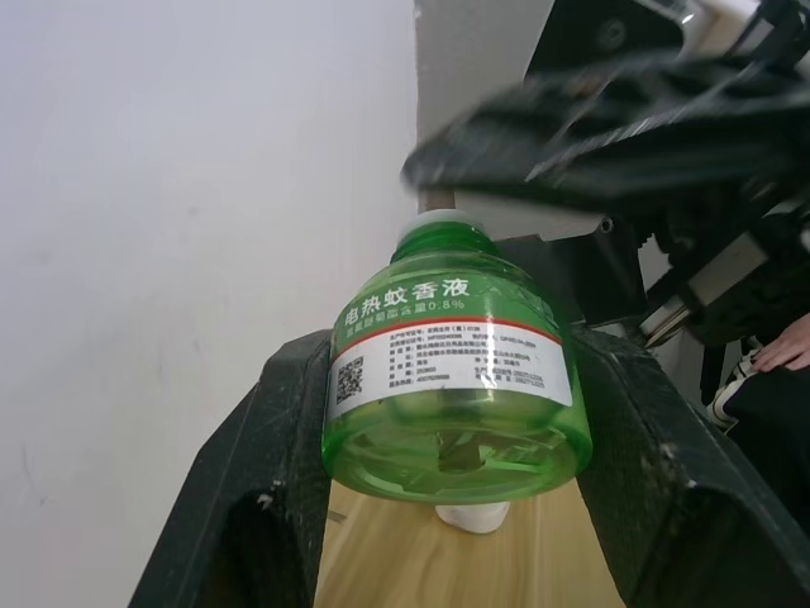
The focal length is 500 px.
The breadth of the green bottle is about 36 millimetres.
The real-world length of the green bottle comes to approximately 52 millimetres.
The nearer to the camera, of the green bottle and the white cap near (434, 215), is the green bottle.
